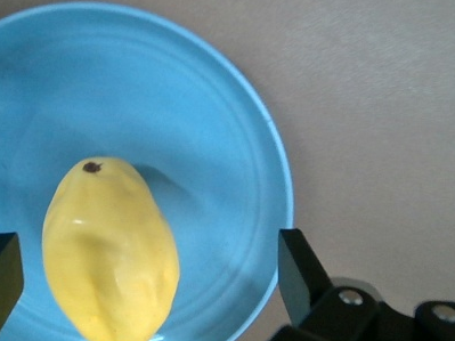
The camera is 0.22 m above the table.
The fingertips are 0.07 m off the table.
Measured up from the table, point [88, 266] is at 0.06 m.
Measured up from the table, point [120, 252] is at 0.05 m.
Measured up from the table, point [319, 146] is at 0.00 m.
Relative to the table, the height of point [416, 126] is 0.00 m.
